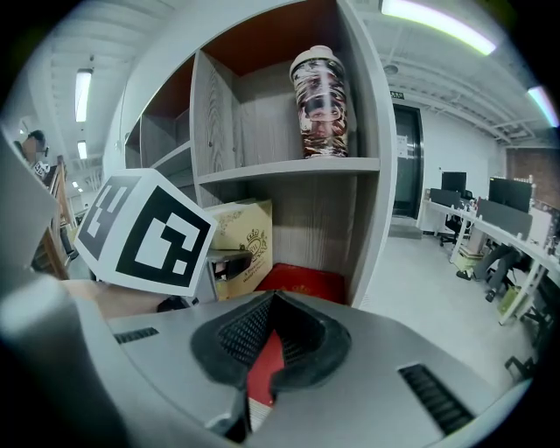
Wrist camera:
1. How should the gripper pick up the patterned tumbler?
Grip it around its sides, keeping it upright.
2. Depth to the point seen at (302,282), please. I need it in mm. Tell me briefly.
About 266 millimeters.
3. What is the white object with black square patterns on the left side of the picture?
A cube with fiducial markers
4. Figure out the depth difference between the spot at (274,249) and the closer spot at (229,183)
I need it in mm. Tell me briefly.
The gap is 86 millimeters.
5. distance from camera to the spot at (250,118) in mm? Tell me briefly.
249 millimeters from the camera.
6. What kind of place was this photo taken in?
It looks like an office or lab with shelves, desks and computer monitors.
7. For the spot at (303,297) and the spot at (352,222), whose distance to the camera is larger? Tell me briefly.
I think the spot at (352,222).
